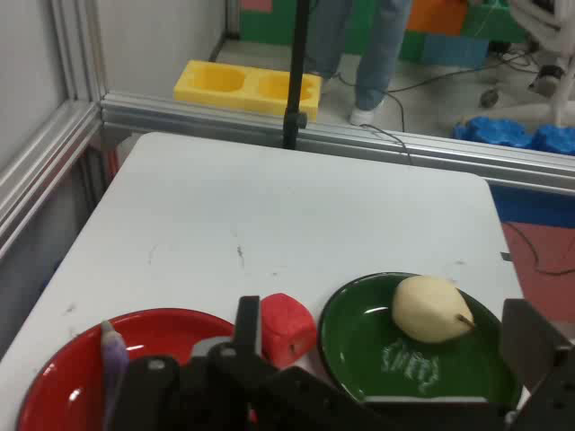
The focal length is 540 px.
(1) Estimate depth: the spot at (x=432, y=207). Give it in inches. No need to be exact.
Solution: 30
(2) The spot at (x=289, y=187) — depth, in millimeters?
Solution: 774
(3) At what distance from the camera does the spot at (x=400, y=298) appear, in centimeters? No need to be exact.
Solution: 59
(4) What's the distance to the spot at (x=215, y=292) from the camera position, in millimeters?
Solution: 615
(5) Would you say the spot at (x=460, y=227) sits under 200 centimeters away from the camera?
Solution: Yes
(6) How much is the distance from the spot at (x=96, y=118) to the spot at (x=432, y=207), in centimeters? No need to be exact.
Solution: 53
